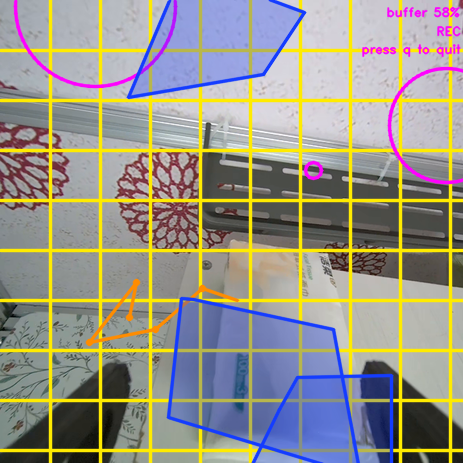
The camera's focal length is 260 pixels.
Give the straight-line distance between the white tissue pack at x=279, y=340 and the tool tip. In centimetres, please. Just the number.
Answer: 5.3
